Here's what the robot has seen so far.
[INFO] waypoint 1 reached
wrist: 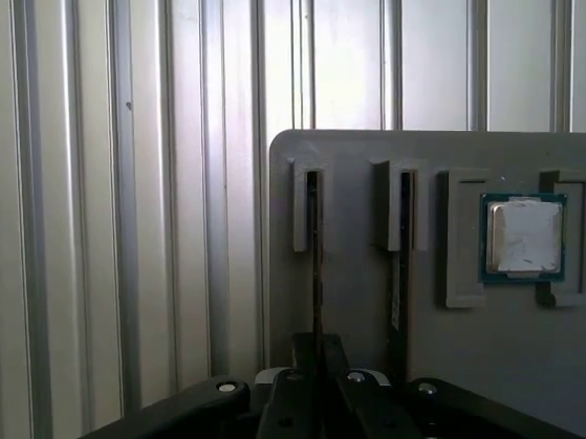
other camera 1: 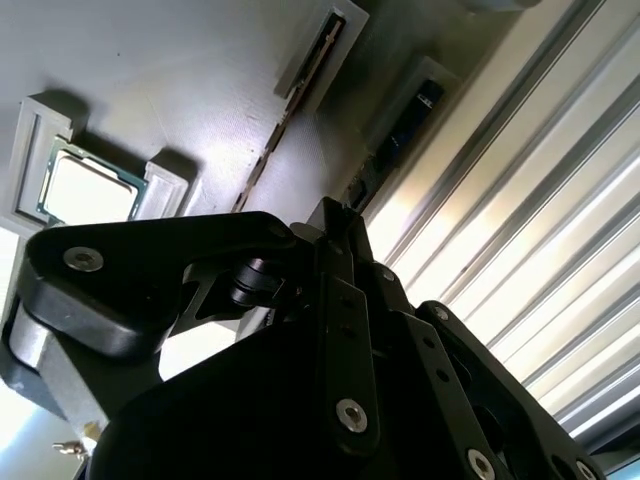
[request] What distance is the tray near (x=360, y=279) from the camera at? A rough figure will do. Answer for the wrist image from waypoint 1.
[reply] around 177 mm
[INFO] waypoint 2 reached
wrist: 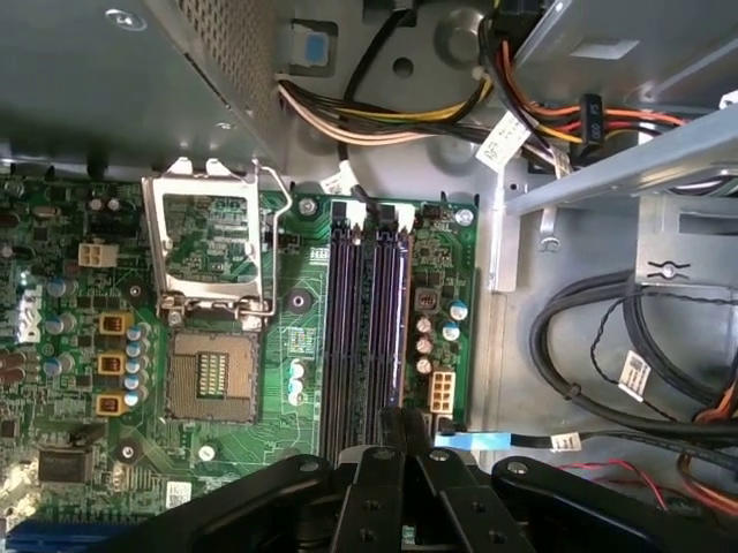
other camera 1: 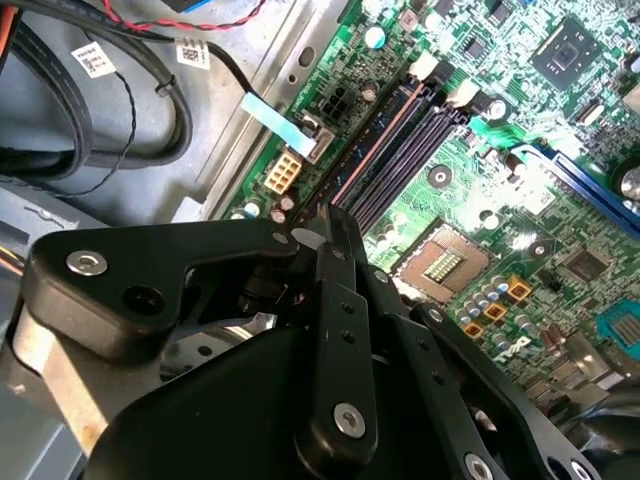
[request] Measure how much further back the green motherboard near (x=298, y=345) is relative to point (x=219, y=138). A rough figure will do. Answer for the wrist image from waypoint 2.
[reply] around 56 mm
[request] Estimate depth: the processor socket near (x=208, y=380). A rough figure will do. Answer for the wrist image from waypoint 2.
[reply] around 210 mm
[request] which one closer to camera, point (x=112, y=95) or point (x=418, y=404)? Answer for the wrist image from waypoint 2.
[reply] point (x=112, y=95)
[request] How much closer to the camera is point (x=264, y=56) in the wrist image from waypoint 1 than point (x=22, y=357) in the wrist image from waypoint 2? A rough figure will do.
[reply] 29 mm
